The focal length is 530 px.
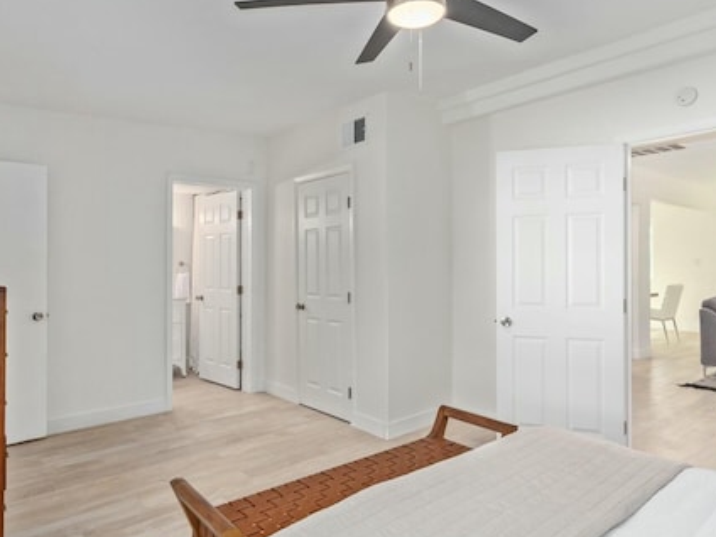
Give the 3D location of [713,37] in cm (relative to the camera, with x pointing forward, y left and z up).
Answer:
(265, -181, 118)

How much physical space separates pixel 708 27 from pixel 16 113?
4497 millimetres

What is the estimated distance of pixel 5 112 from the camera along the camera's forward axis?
3.89 meters

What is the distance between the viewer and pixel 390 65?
3288 millimetres

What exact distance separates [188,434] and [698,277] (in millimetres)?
8454

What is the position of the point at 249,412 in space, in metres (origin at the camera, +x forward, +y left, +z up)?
(4.50, 0.90, -1.19)

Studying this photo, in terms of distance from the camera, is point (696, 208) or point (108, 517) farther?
point (696, 208)

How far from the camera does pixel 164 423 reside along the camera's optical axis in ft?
14.1

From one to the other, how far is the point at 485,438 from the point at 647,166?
4.75 m

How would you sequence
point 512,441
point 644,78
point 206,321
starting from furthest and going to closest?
point 206,321 → point 644,78 → point 512,441

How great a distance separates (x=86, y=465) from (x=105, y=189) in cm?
208

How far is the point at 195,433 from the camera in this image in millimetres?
4010

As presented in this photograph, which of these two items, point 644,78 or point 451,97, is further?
point 451,97

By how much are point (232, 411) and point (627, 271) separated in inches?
127

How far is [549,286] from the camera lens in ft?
11.3

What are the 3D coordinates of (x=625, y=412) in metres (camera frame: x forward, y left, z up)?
(3.23, -1.60, -0.86)

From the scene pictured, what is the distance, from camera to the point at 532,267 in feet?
11.5

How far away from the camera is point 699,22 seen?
2.62 meters

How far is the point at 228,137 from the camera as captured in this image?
4.91 metres

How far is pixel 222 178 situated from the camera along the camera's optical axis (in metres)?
4.86

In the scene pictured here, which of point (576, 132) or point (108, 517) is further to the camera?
point (576, 132)

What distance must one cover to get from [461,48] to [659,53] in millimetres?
1070

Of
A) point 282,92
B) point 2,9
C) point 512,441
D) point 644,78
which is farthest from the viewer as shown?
point 282,92
